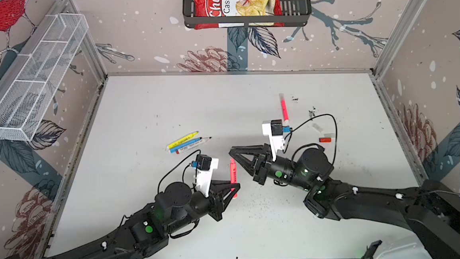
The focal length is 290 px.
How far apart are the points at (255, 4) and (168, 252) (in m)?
0.76
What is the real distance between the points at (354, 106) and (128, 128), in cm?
86.3
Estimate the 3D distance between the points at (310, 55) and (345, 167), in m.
0.49
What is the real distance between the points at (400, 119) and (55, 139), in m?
1.26
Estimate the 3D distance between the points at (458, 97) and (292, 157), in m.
0.55
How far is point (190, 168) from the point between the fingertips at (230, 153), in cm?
11.0
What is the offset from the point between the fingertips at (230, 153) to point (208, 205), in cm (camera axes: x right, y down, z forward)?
-5.0, 11.1, -5.3
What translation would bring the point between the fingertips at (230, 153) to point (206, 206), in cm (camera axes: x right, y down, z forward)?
-5.4, 11.4, -5.5
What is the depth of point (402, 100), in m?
1.11
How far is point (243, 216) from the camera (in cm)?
85.5
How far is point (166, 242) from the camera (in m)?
0.61
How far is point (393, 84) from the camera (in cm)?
117.8
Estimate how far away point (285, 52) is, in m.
1.21
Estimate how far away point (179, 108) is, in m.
1.12
